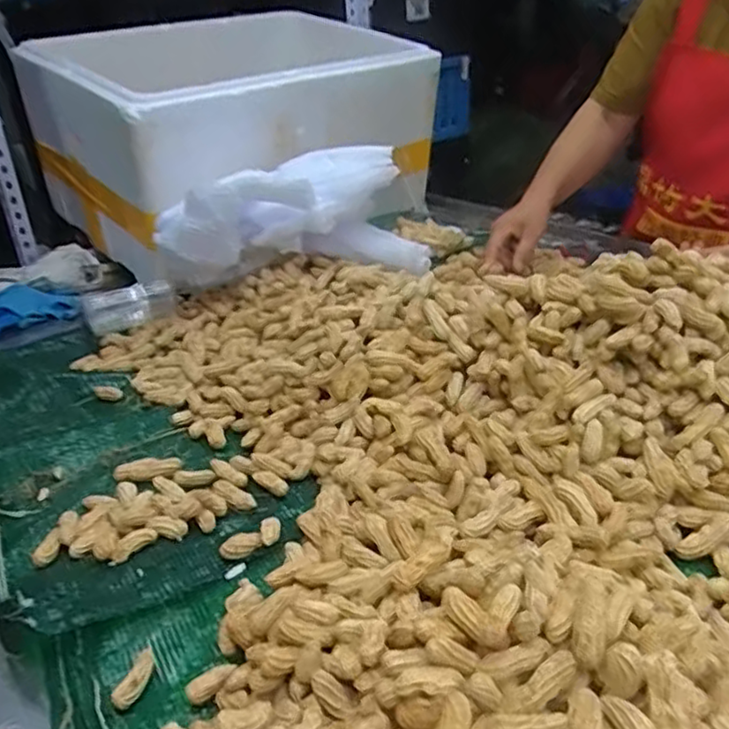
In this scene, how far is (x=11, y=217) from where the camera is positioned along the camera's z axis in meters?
1.10

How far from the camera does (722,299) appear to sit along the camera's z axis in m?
0.61

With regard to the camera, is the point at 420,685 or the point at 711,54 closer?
the point at 420,685

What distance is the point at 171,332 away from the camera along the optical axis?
88.5 centimetres

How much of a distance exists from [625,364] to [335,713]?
41.8 centimetres

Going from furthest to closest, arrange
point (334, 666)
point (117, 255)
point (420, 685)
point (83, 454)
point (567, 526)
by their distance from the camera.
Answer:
point (117, 255) > point (83, 454) > point (567, 526) > point (334, 666) > point (420, 685)

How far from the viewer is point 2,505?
61.9 cm

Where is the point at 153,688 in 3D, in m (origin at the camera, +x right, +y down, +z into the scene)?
(-0.145, 0.222, 0.444)

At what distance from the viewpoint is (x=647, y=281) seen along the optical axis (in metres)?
0.65

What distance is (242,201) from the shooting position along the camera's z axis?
2.794 ft

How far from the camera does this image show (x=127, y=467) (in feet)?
2.13

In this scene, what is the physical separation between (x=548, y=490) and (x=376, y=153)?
0.57m

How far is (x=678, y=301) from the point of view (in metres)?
0.61

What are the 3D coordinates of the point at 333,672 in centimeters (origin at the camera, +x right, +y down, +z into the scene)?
(-1.9, 19.1, 40.3)

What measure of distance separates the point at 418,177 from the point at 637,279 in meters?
0.75

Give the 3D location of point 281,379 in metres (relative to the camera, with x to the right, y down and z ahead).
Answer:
(-0.091, 0.017, 0.716)

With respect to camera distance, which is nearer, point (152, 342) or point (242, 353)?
point (242, 353)

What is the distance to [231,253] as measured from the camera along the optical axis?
0.86 m

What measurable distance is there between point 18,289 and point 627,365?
914mm

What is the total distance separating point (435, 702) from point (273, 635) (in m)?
0.14

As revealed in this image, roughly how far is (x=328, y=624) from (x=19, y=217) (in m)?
0.98

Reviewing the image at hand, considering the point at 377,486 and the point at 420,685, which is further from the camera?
the point at 377,486

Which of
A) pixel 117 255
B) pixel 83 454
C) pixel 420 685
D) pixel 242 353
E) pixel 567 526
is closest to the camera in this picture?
pixel 420 685
